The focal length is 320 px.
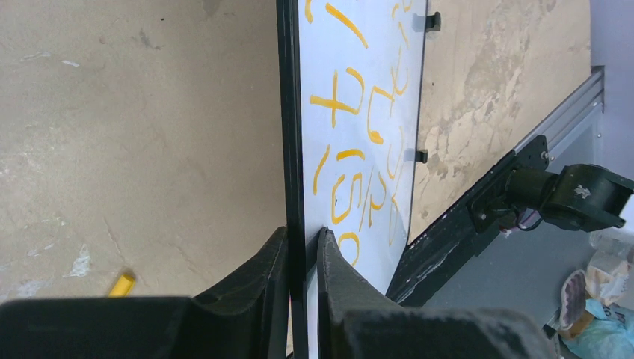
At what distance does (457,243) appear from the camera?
1.666ft

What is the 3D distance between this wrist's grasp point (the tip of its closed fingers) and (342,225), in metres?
0.03

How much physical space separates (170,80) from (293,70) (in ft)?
0.66

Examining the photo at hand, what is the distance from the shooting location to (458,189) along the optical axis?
0.49 metres

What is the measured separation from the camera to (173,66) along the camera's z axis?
0.855ft

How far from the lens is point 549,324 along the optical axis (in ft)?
2.54

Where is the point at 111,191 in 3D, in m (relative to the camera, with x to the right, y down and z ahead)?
(-0.174, 0.008, 0.263)

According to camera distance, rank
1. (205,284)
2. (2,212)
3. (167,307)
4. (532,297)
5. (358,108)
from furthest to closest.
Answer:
(532,297) → (205,284) → (2,212) → (358,108) → (167,307)

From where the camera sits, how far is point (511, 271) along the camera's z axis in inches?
24.34

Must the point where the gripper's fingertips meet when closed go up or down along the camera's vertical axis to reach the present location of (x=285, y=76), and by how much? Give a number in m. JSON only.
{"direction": "up", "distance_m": 0.059}

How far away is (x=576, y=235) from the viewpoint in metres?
0.72

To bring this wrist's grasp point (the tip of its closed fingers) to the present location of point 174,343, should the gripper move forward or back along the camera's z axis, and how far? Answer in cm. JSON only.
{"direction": "back", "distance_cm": 11.4}

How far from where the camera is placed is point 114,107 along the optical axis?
0.25 meters

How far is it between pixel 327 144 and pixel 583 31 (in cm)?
64.7

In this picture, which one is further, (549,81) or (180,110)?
(549,81)

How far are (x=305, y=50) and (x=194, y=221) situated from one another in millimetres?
239

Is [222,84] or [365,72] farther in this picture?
[222,84]

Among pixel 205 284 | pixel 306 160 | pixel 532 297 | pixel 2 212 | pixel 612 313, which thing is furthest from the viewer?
pixel 612 313

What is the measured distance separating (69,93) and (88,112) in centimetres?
1.7

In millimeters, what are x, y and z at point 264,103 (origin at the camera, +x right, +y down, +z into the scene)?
(-55, -75, 306)

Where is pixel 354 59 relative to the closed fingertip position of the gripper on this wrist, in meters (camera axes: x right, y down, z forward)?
(0.024, -0.084, 0.008)

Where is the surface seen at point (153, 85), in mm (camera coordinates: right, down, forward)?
(-136, -78, 258)

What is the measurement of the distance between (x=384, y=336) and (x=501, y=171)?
566mm

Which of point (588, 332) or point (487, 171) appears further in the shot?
point (588, 332)

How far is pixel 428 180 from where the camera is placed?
17.63 inches

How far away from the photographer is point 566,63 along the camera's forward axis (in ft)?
1.78

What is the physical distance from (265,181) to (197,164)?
69mm
